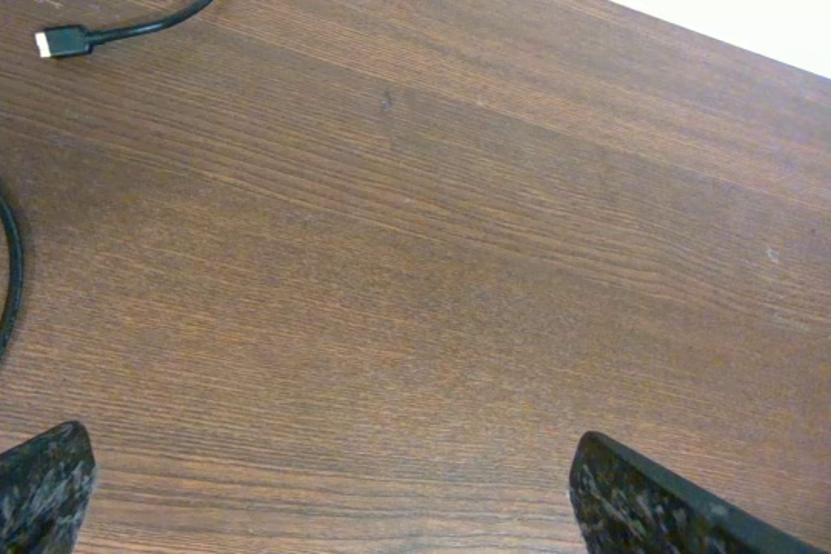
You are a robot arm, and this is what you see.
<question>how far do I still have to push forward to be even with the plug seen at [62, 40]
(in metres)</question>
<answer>About 0.227 meters.</answer>
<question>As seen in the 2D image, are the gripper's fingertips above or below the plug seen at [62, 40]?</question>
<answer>Below.</answer>
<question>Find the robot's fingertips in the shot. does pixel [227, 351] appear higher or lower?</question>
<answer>Higher.</answer>
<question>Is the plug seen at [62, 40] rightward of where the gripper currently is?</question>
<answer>No.</answer>
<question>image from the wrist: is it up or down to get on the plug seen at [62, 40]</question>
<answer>Up.</answer>
